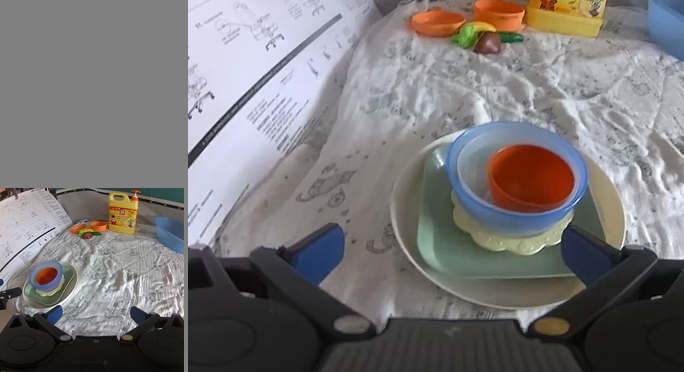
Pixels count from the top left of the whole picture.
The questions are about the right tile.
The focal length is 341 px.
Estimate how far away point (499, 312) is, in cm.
19.9
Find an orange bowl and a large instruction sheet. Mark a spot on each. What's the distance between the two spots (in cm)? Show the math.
Orange bowl: pixel (532, 177), depth ~ 26.3 cm
Large instruction sheet: pixel (195, 47), depth ~ 28.7 cm
Offset across the image ~ 37.3 cm
Depth offset = 28.7 - 26.3 = 2.4 cm
Distance = sqrt(offset across the image**2 + depth offset**2) = sqrt(37.3**2 + 2.4**2) = 37.4 cm
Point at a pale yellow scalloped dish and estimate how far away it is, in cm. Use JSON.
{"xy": [508, 244], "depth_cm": 23.3}
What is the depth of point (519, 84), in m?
0.435
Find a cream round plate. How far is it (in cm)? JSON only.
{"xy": [607, 198], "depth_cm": 26.3}
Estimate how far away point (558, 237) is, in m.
0.240
